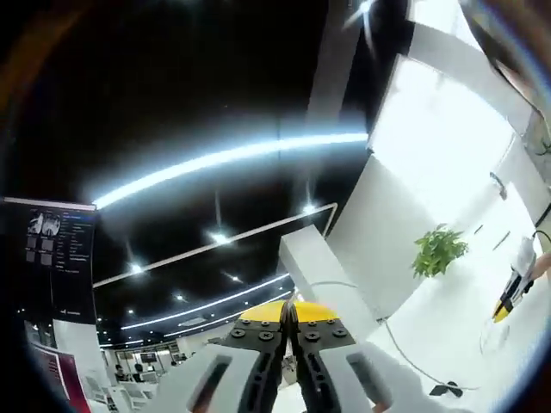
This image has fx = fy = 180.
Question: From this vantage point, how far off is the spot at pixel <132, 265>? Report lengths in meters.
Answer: Around 2.170 m.

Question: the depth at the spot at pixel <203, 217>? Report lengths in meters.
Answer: Around 2.448 m.

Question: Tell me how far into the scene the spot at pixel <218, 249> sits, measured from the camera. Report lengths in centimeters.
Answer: Around 308.1 cm.

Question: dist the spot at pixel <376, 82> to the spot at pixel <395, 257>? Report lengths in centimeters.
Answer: Around 279.8 cm.

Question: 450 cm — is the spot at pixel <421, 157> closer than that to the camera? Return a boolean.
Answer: True

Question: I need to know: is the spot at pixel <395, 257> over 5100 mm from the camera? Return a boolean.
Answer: False

